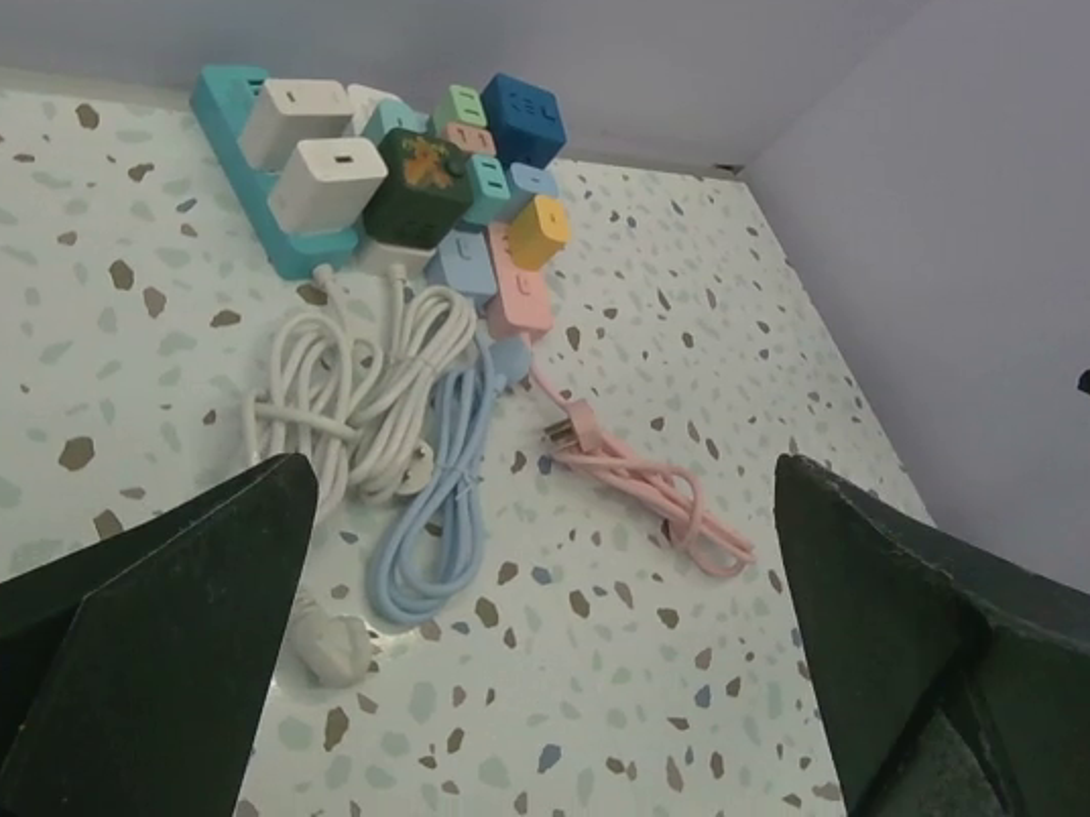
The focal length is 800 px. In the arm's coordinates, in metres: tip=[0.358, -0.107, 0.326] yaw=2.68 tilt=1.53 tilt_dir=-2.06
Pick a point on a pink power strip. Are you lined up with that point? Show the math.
Pink power strip: at (519, 309)
Going straight down, the gripper lands at: (171, 759)
Offset right in the picture ~ 0.146 m
Offset up in the picture ~ 0.314 m
Picture right, in the arm's axes = (cos(yaw), sin(yaw)) = (cos(2.68), sin(2.68)) = (-0.895, 0.445)
Picture up, in the arm's axes = (-sin(yaw), cos(yaw)) = (-0.445, -0.895)
Move = offset right * picture right + offset up * picture up = 0.146 * (-0.895, 0.445) + 0.314 * (-0.445, -0.895) = (-0.270, -0.216) m
New position = tip + move = (0.358, -0.107) + (-0.270, -0.216) = (0.088, -0.323) m
Length of the move = sqrt((-0.270)**2 + (-0.216)**2) = 0.346 m
Lined up (within 0.02 m)? 0.346 >= 0.02, so no
